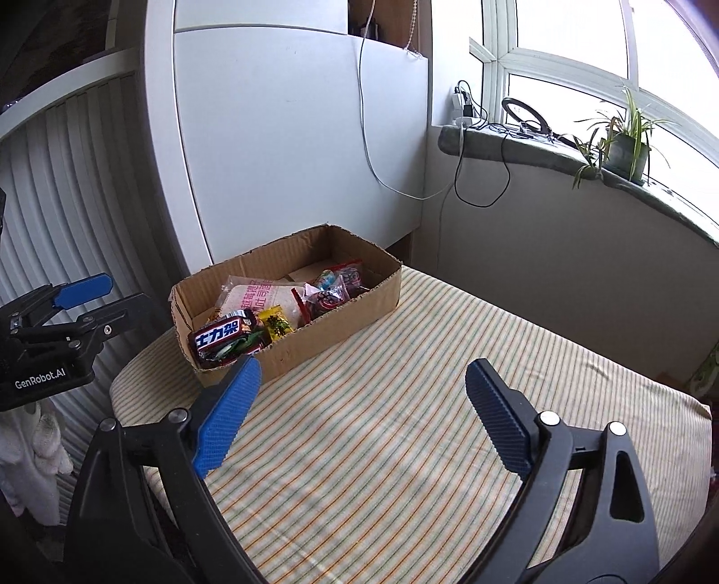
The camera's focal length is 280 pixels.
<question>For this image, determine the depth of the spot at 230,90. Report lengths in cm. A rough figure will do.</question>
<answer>Around 27 cm</answer>
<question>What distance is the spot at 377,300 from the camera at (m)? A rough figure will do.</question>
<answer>Around 0.31 m</answer>
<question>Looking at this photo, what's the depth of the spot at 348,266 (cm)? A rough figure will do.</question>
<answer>Around 38 cm</answer>
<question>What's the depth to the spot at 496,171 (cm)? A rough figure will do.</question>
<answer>Around 59 cm</answer>
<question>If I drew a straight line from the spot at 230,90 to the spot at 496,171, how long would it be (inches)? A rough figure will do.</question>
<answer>Around 24 in</answer>
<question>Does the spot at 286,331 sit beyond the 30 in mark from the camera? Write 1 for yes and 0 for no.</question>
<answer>0</answer>
